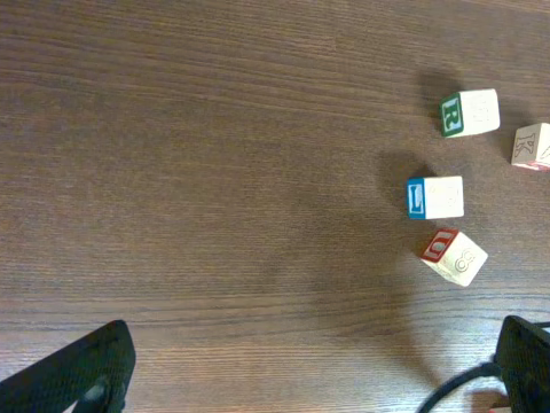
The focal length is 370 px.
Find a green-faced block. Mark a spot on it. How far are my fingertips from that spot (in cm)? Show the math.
Where the fingertips would meet: pixel (314, 339), depth ≈ 9.5 cm
Green-faced block: pixel (450, 108), depth ≈ 28.6 cm
Forward = object depth − fingertip depth = 28.6 − 9.5 = 19.1 cm
Right of the fingertips ≈ 10.3 cm
Down from the fingertips ≈ -11.0 cm
Total distance = √(forward² + right² + down²) = √(19.1² + 10.3² + (-11.0)²) = 24.3 cm
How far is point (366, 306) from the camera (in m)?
0.292
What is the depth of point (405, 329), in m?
0.298
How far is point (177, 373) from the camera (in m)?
0.266
